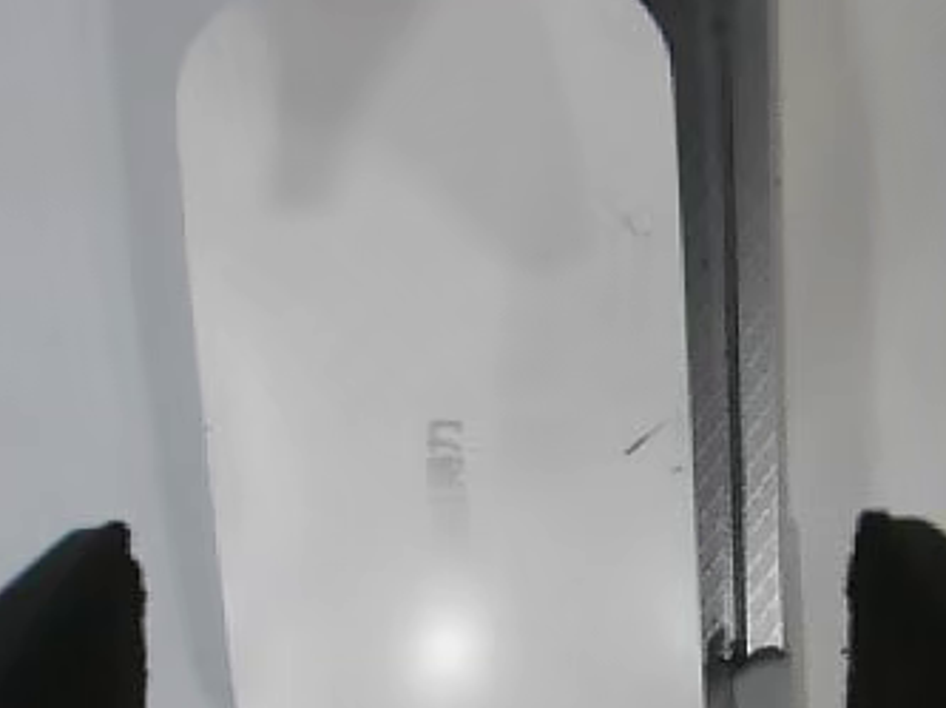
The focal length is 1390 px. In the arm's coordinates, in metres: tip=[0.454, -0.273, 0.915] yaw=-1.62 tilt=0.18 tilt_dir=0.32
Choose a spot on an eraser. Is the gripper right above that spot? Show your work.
Eraser: pixel (441, 459)
Where the gripper would land: (507, 408)
Error right in the image ≈ -0.008 m
Error up in the image ≈ -0.007 m
Image right, in the arm's axes = (cos(yaw), sin(yaw)) = (cos(-1.62), sin(-1.62)) = (-0.049, -0.999)
Image up, in the arm's axes = (-sin(yaw), cos(yaw)) = (0.999, -0.049)
Move = error right × image right + error up × image up = -0.008 × (-0.049, -0.999) + (-0.007) × (0.999, -0.049) = (-0.007, 0.008) m
New position = tip + move = (0.454, -0.273) + (-0.007, 0.008) = (0.447, -0.265) m
Length of the move = √((-0.007)² + 0.008²) = 0.011 m
Lined up (within 0.02 m)? 0.011 < 0.02, so yes
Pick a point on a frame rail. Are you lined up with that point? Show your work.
Frame rail: pixel (725, 260)
Where the gripper would land: (507, 408)
Error right in the image ≈ 0.031 m
Error up in the image ≈ 0.012 m
Image right, in the arm's axes = (cos(yaw), sin(yaw)) = (cos(-1.62), sin(-1.62)) = (-0.049, -0.999)
Image up, in the arm's axes = (-sin(yaw), cos(yaw)) = (0.999, -0.049)
Move = error right × image right + error up × image up = 0.031 × (-0.049, -0.999) + 0.012 × (0.999, -0.049) = (0.010, -0.032) m
New position = tip + move = (0.454, -0.273) + (0.010, -0.032) = (0.464, -0.305) m
Length of the move = √(0.010² + (-0.032)²) = 0.034 m
Lined up (within 0.02 m)? 0.034 ≥ 0.02, so no
